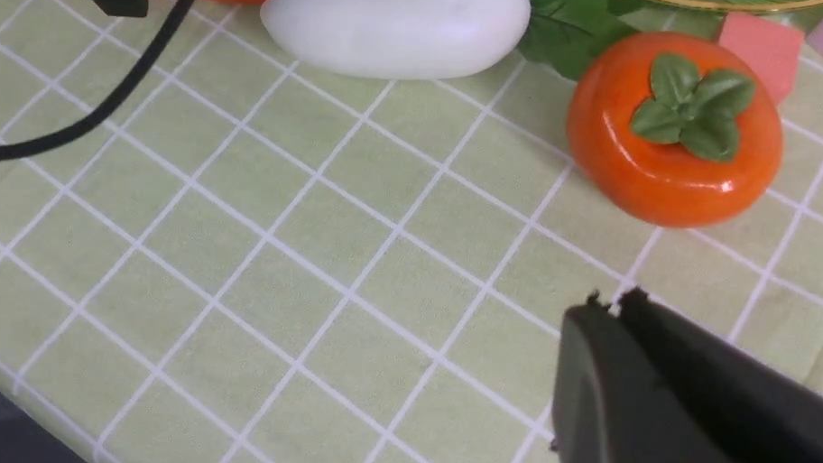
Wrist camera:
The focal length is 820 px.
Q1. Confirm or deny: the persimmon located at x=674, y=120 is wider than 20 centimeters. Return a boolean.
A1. false

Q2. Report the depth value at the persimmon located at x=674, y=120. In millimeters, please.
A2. approx. 344 millimeters

